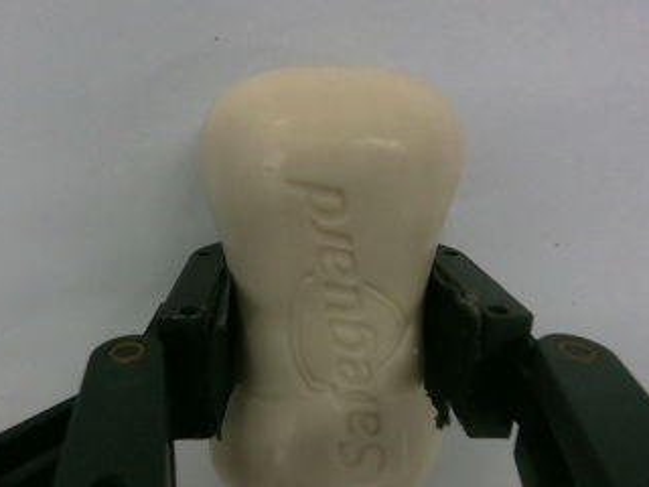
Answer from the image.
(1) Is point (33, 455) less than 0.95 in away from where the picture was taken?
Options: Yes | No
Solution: No
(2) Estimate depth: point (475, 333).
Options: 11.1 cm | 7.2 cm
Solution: 7.2 cm
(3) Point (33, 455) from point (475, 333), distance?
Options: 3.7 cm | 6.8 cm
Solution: 6.8 cm
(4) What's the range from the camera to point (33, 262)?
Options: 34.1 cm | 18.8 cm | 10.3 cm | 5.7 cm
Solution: 10.3 cm
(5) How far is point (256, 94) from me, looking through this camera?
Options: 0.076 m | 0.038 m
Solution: 0.076 m
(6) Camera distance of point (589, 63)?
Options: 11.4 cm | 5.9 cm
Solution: 11.4 cm
